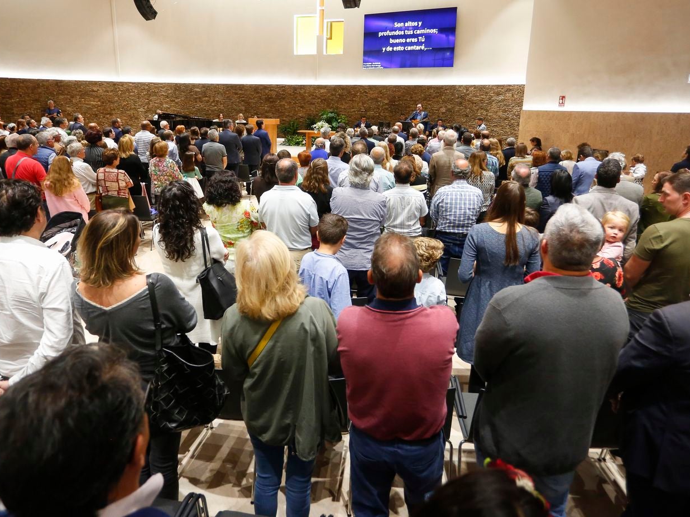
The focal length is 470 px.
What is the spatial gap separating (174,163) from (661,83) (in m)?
9.06

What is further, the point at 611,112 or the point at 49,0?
the point at 49,0

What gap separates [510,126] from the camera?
47.2 ft

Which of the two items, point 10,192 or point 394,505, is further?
point 394,505

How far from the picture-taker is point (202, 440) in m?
2.90

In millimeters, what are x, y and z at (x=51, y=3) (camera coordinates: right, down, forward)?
(-9730, -8463, 15558)

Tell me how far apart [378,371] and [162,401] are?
0.91 m

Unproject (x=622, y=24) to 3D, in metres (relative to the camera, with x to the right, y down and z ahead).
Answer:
(5.74, -4.86, 9.73)

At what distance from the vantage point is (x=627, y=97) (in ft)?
32.0

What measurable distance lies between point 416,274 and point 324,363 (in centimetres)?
53

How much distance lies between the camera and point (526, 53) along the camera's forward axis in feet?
45.2

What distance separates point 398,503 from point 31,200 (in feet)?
7.53

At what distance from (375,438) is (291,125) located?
1632 cm

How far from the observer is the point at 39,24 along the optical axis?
612 inches

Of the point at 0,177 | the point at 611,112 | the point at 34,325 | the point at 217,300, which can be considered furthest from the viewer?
the point at 611,112

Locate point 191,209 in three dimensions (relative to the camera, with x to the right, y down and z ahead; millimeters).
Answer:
(-889, -285, 2724)

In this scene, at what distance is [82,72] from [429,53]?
12.0m

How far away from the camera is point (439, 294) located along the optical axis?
271 centimetres

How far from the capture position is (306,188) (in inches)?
175

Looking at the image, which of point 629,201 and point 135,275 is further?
point 629,201

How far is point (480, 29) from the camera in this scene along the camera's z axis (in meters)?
14.1

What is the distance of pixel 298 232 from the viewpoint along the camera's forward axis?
3.70 m

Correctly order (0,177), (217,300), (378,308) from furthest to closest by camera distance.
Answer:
(0,177) → (217,300) → (378,308)
